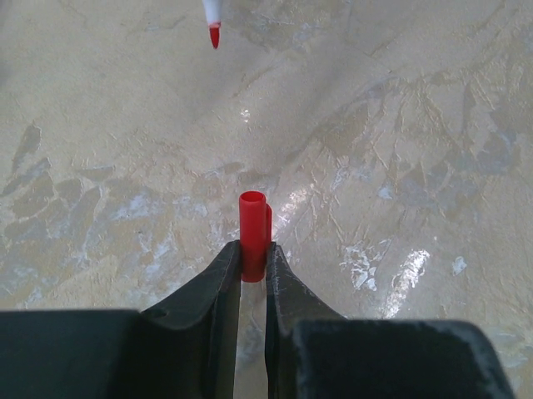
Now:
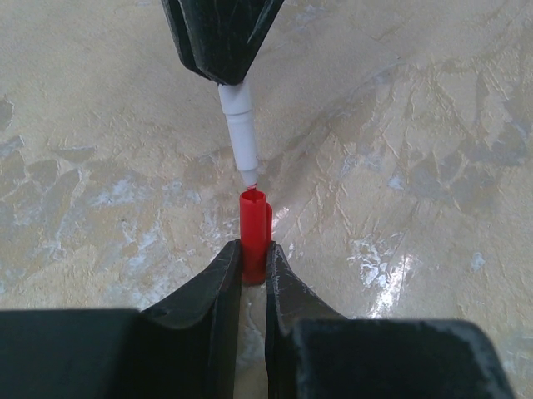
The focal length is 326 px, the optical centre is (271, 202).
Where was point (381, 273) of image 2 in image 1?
[370, 276]
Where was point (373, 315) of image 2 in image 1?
[363, 315]
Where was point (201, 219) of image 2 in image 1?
[208, 230]
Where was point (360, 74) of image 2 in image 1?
[353, 89]
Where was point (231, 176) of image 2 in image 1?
[234, 190]
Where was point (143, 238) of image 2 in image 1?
[158, 248]
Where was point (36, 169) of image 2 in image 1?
[62, 187]
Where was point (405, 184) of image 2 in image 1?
[393, 194]
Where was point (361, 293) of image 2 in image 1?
[351, 294]
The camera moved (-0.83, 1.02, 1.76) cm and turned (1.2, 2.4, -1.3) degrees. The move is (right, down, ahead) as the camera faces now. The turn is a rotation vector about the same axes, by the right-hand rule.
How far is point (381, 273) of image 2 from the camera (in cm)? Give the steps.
Same point in image 1: (370, 276)
Lens distortion: small
With the camera's turn undone = (370, 276) rotated by (-1.2, -2.4, 1.3) degrees = (354, 284)
Disparity in x = 354 - 381 = -27 px
Pixels from centre = 354 - 271 = 83 px
Depth = (focal length × move right - pixels from centre × move ahead) / disparity = (326 × (-0.83) - 83 × 1.76) / (-27) = (-270.58 - 146.08) / (-27) = -416.66 / (-27) = 15.4 cm
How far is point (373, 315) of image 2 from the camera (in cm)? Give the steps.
Same point in image 1: (363, 315)
Lens distortion: small
With the camera's turn undone = (363, 315) rotated by (-1.2, -2.4, 1.3) degrees = (346, 323)
Disparity in x = 346 - 373 = -27 px
Pixels from centre = 346 - 271 = 75 px
Depth = (focal length × move right - pixels from centre × move ahead) / disparity = (326 × (-0.83) - 75 × 1.76) / (-27) = (-270.58 - 132) / (-27) = -402.58 / (-27) = 14.9 cm
